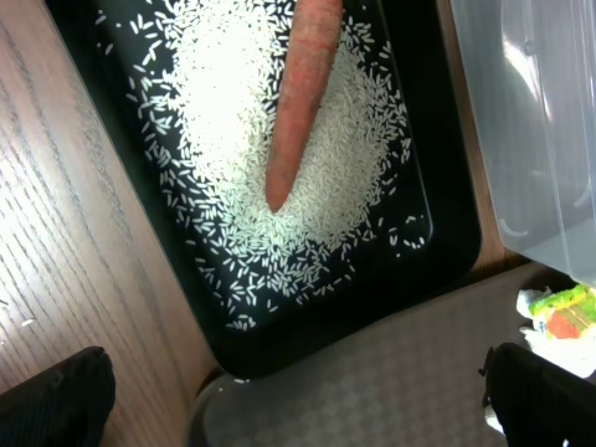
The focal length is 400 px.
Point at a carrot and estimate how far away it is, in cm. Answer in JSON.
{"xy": [314, 36], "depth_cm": 21.5}
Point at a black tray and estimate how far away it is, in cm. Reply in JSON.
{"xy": [397, 281], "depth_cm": 29.3}
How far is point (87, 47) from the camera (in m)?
0.209
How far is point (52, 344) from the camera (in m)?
0.244
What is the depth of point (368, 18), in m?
0.248
